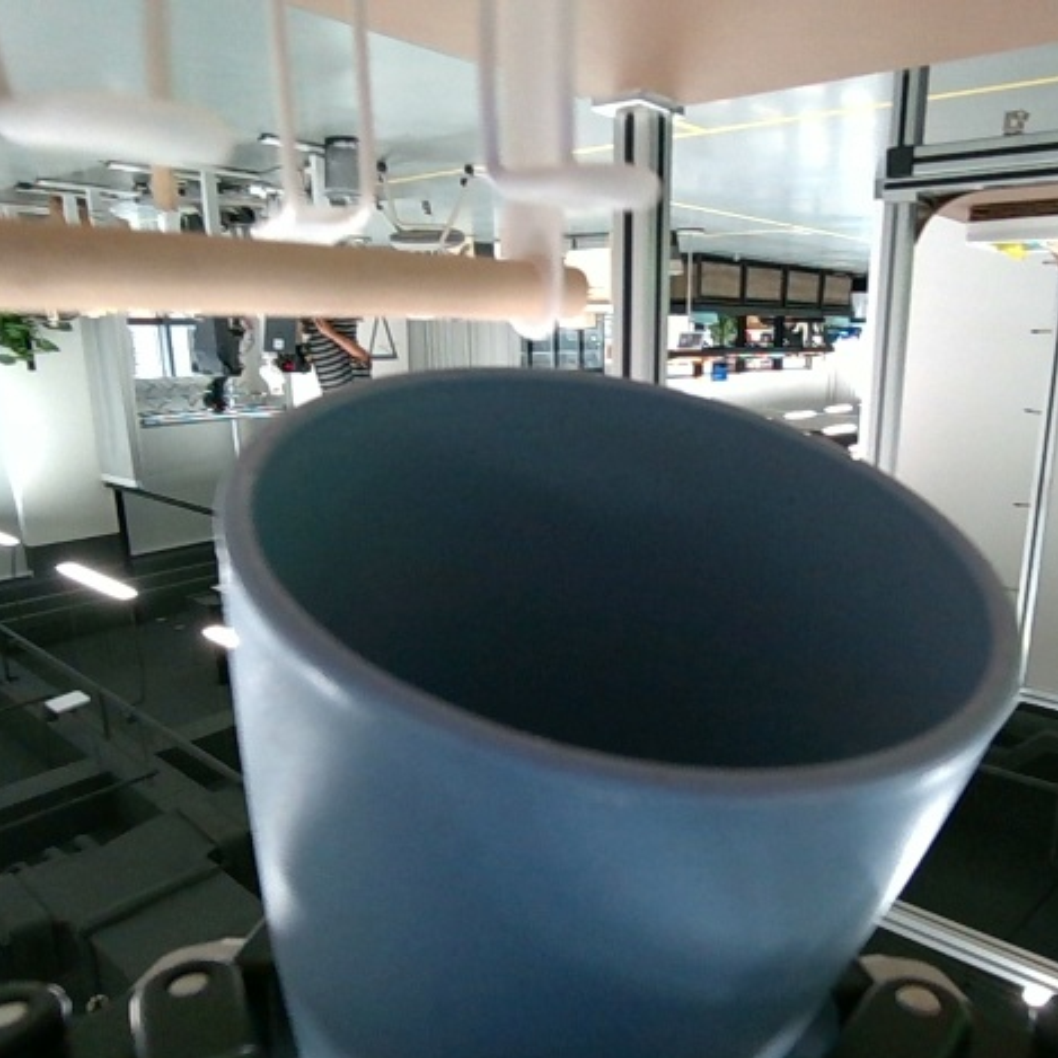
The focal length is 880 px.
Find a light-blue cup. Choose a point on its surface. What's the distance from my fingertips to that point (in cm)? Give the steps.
Where the fingertips would meet: pixel (557, 881), depth ≈ 16.4 cm
Light-blue cup: pixel (621, 686), depth ≈ 13.8 cm
Forward = object depth − fingertip depth = 13.8 − 16.4 = -2.6 cm
Right of the fingertips ≈ 1.2 cm
Down from the fingertips ≈ -4.1 cm
Distance = √(forward² + right² + down²) = √((-2.6)² + 1.2² + (-4.1)²) = 5.0 cm
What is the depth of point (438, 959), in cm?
7.7
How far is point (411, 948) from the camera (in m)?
0.078
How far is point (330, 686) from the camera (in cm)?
6.8
